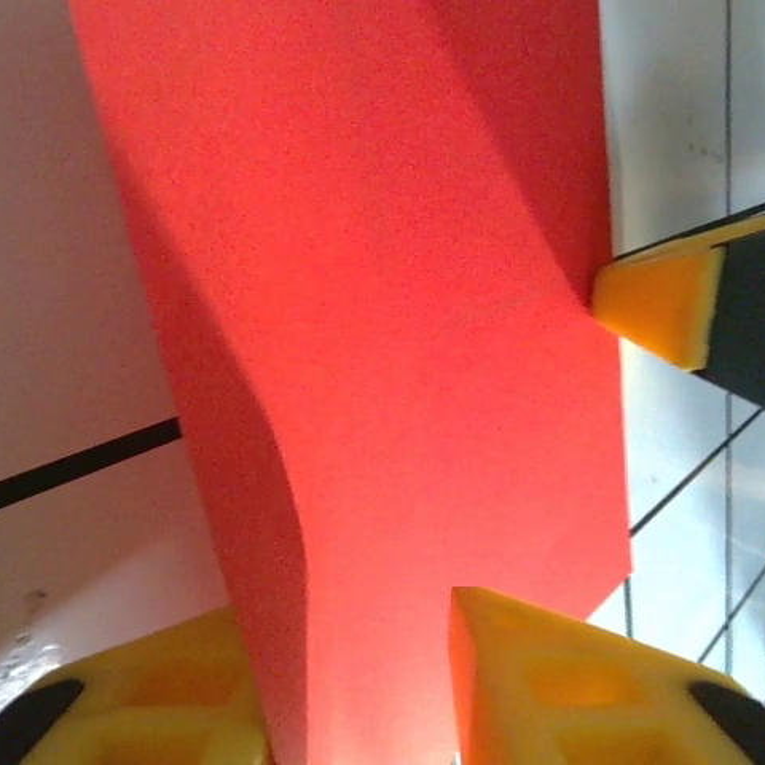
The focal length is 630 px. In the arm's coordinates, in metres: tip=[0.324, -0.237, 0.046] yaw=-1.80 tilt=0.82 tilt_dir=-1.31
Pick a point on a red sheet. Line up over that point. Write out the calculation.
Red sheet: at (364, 184)
Where the gripper would land: (254, 551)
Offset right in the picture ≈ 0.027 m
Offset up in the picture ≈ 0.071 m
Picture right, in the arm's axes = (cos(yaw), sin(yaw)) = (cos(-1.80), sin(-1.80)) = (-0.227, -0.974)
Picture up, in the arm's axes = (-sin(yaw), cos(yaw)) = (0.974, -0.227)
Move = offset right × picture right + offset up × picture up = 0.027 × (-0.227, -0.974) + 0.071 × (0.974, -0.227) = (0.063, -0.042) m
New position = tip + move = (0.324, -0.237) + (0.063, -0.042) = (0.387, -0.279) m
Distance to move = √(0.063² + (-0.042)²) = 0.076 m
Lined up to begin with (within 0.02 m)? 0.076 ≥ 0.02, so no
